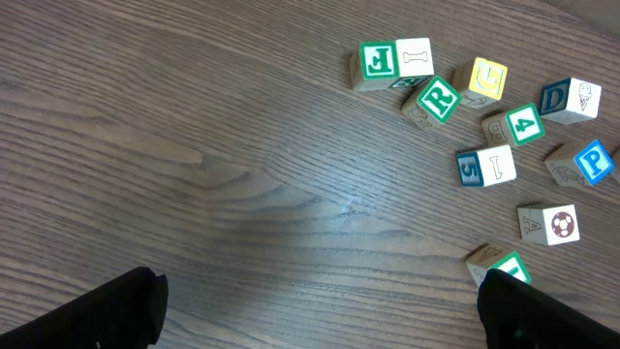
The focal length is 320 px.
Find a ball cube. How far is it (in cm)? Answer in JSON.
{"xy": [547, 221], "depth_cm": 25.8}
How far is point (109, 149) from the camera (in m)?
0.25
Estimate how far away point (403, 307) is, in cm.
27.0
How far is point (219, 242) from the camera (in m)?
0.25
